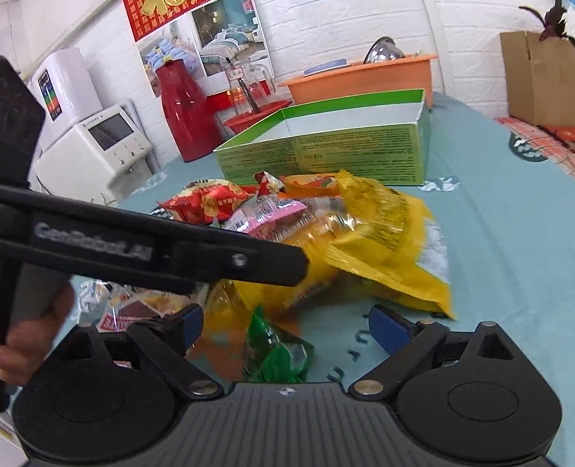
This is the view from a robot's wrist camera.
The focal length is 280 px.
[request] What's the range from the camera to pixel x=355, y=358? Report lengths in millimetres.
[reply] Pixel x=355, y=358 has a depth from the camera of 149mm.
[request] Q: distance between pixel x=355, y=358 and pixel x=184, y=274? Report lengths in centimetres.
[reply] Pixel x=355, y=358 and pixel x=184, y=274 are 11.7cm apart.
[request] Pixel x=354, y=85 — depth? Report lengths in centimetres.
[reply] From the viewpoint of this photo, pixel x=354, y=85 is 44.7cm away.
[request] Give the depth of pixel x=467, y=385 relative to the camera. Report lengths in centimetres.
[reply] Pixel x=467, y=385 appears at a camera distance of 4.8cm.
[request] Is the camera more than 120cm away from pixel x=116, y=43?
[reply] nope
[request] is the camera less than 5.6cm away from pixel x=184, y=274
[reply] nope
